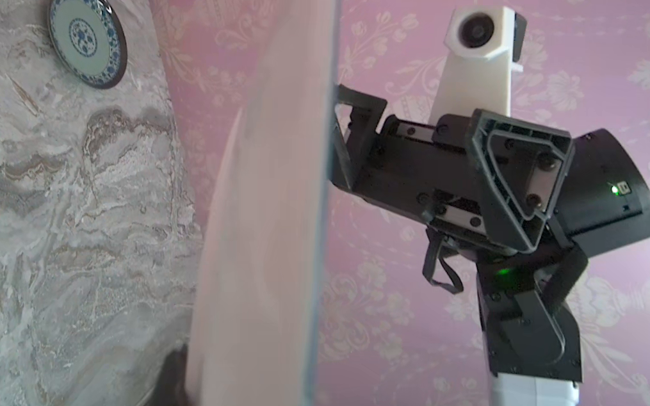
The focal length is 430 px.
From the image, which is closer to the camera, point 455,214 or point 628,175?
point 455,214

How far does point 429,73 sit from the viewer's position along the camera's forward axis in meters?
0.713

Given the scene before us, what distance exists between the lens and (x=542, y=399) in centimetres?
39.4

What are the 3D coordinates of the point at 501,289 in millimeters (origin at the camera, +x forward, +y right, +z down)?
(369, 119, 54)

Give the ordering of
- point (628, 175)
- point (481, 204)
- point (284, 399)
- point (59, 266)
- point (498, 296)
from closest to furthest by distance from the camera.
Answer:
point (284, 399), point (481, 204), point (628, 175), point (498, 296), point (59, 266)

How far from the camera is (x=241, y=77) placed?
30.31 inches

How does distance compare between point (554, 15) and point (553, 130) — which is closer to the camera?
point (553, 130)

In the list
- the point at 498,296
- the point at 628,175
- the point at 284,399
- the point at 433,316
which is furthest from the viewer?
the point at 433,316

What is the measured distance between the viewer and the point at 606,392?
30.47 inches

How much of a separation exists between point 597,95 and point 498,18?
17.86 inches

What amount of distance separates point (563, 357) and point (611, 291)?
0.420m

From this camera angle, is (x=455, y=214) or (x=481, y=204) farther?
(x=455, y=214)

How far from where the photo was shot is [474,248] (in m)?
0.355

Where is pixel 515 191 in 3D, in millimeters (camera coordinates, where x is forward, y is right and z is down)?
(264, 95, -9)

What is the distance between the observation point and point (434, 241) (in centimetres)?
34.9

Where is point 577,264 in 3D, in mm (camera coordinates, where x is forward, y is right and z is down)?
(359, 163, 34)

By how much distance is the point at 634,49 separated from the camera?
25.89 inches

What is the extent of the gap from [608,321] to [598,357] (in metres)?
0.053

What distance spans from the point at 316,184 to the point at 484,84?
0.279 meters

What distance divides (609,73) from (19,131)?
0.758 metres

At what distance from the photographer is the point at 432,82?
2.348 feet

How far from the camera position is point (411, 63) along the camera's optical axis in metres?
0.714

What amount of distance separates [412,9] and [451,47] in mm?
421
